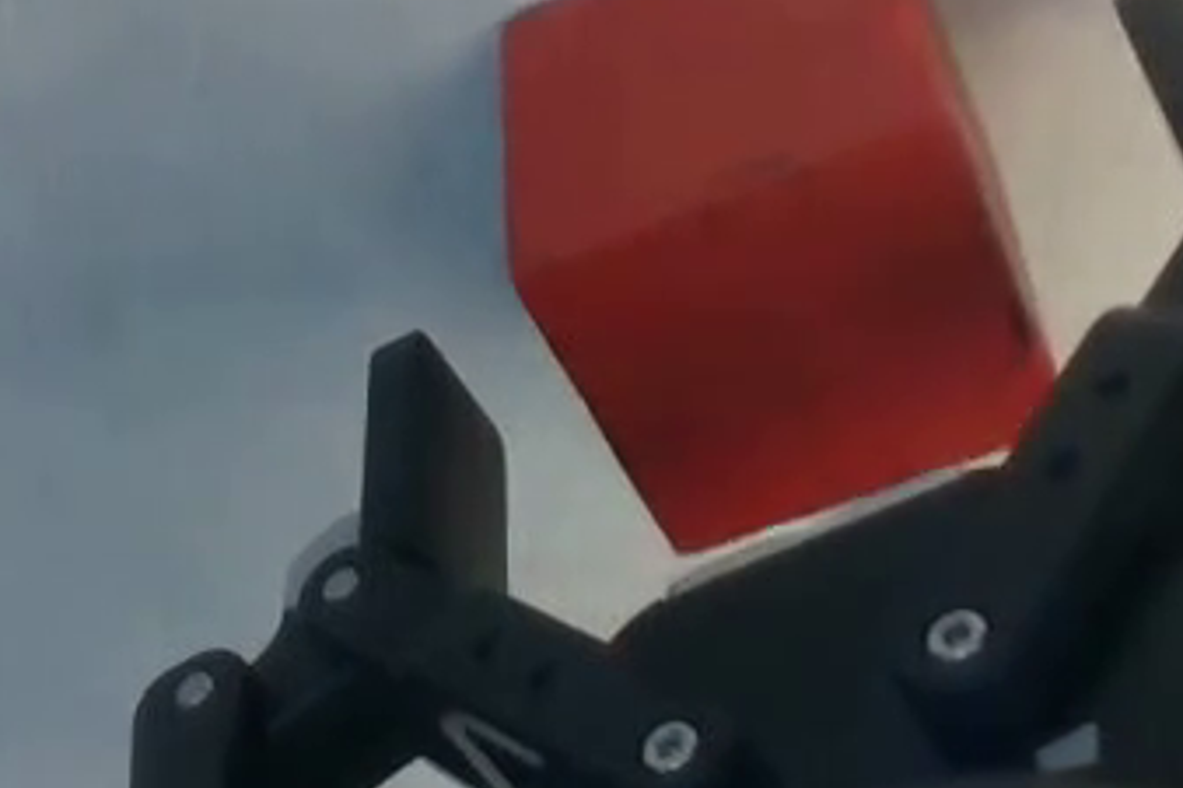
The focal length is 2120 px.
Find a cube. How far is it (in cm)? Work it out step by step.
Position in the image: (771, 211)
Opposite edges: (522, 298), (982, 139)
Apparent size = √((982 − 522)² + (298 − 139)²) = 487 px
Physical size ≈ 5.0 cm
Depth = focal length × physical size / apparent size = 2120 × 5.0 / 487 = 21.8 cm
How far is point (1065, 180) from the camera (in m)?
0.279
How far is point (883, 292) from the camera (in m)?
0.224
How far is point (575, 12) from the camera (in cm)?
25.3
